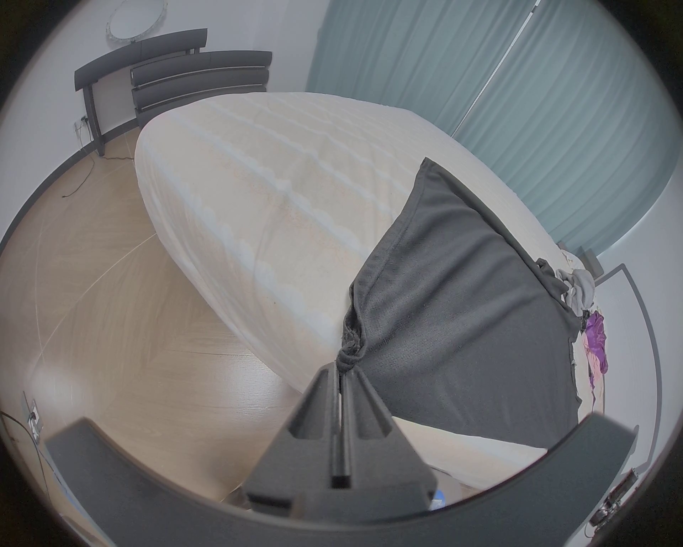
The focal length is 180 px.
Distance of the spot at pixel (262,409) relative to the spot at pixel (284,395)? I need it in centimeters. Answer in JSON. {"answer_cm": 6.7}
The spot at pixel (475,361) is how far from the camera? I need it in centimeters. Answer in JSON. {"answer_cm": 13.4}
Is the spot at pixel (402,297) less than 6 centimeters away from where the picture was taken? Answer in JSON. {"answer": false}
